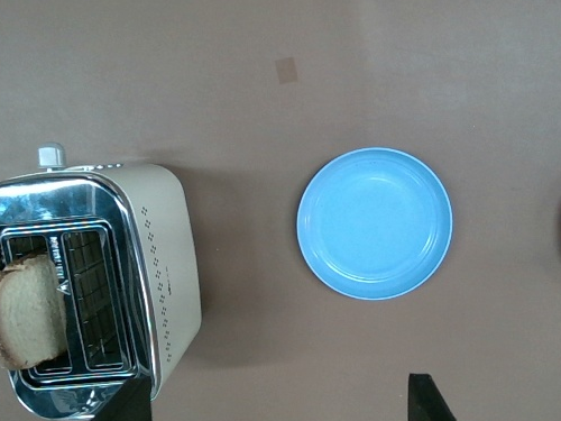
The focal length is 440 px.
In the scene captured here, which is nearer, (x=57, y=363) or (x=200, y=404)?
(x=57, y=363)

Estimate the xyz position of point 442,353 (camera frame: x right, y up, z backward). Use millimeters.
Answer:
(228, -200, -591)

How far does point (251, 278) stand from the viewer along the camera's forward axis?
1.962 feet

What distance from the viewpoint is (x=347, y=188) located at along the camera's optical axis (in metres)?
0.559

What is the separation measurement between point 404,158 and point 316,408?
0.375 meters

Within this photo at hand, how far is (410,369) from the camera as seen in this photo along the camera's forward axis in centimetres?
59.9

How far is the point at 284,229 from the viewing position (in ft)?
1.916

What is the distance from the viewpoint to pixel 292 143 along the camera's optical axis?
56.6 centimetres

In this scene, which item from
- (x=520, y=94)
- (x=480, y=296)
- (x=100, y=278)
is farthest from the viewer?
(x=480, y=296)

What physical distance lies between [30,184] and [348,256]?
367mm

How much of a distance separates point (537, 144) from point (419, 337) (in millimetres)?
302

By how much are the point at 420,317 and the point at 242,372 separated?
0.263 metres

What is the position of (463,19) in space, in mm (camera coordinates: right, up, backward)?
(227, 237, -525)

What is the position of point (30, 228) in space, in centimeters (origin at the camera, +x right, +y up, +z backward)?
(-23.0, -1.7, -41.6)

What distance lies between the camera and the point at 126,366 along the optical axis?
0.433 m

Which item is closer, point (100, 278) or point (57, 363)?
point (57, 363)

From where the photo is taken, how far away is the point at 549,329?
57.3 centimetres

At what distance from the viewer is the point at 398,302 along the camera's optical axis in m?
0.586

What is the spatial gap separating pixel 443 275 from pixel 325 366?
0.685ft

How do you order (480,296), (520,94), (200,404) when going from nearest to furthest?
(520,94) → (480,296) → (200,404)

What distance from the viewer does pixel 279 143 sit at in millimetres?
567

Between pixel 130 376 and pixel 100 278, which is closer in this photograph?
pixel 130 376

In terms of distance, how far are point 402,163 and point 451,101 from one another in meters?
0.101
